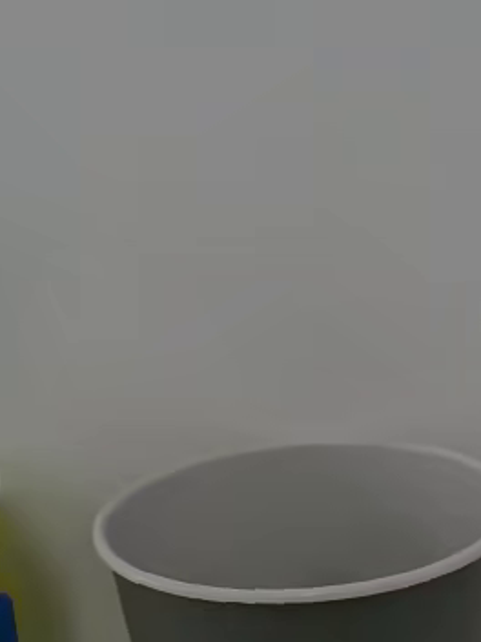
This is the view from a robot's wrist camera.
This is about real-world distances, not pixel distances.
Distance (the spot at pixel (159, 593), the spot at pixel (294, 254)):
23.0 cm.
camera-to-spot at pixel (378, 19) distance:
41.4 cm.
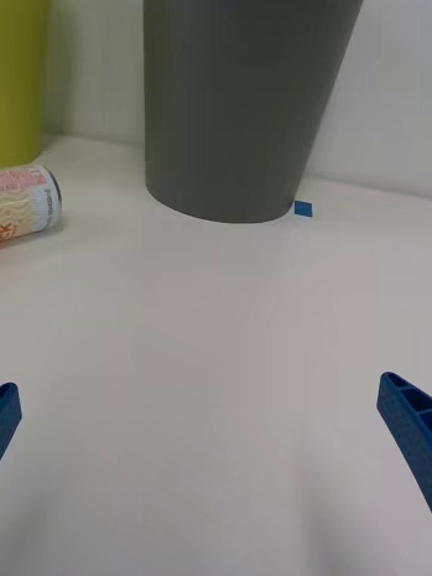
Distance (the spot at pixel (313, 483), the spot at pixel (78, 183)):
36.0 cm.
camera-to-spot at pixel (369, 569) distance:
20.6 cm.
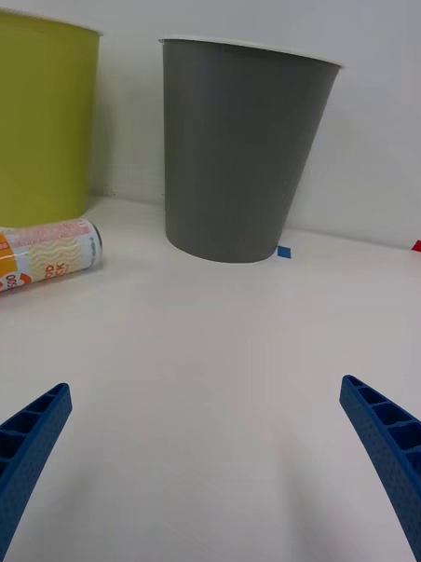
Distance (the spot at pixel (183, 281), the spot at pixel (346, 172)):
33.1 cm.
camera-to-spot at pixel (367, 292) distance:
44.3 cm.
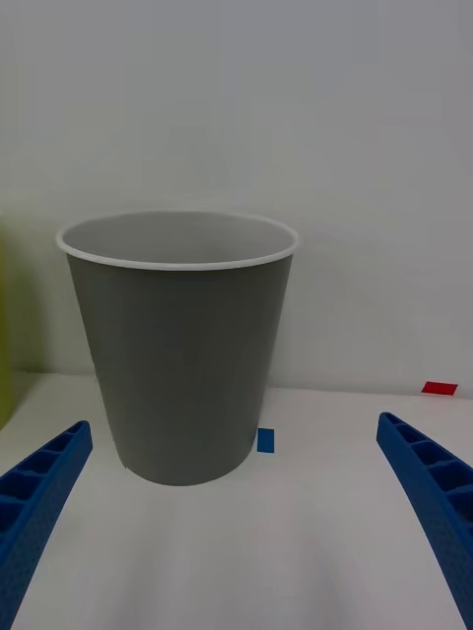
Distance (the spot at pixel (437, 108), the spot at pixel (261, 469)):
40.7 cm.
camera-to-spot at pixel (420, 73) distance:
37.2 cm.
